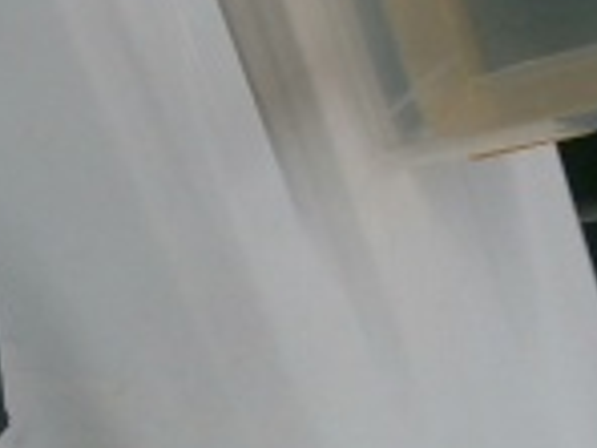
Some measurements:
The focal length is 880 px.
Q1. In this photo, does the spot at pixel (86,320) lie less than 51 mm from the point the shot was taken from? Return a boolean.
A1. False

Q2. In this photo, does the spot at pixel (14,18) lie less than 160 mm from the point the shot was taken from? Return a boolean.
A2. True

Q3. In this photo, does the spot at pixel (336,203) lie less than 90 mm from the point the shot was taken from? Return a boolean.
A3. False

